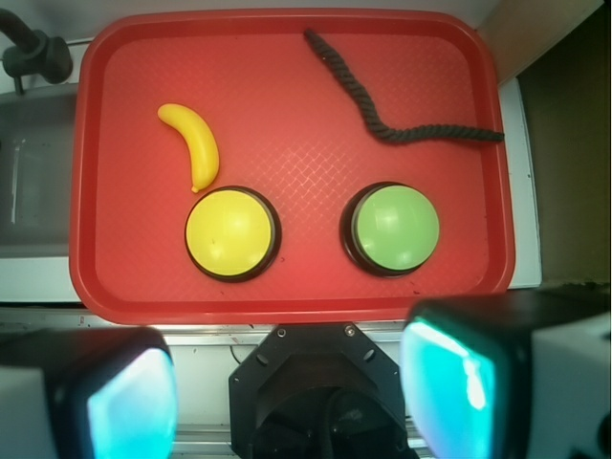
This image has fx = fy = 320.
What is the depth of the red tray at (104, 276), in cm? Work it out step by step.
Physical size ≈ 43.1 cm
Edge pixels: (73, 172), (505, 160)
Size in pixels = √((505 − 73)² + (172 − 160)²) = 432 px
Distance = focal length × physical size / size in pixels = 320 × 43.1 / 432 = 31.9 cm
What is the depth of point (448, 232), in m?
0.311
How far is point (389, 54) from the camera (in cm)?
32.4
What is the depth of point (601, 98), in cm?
23.2
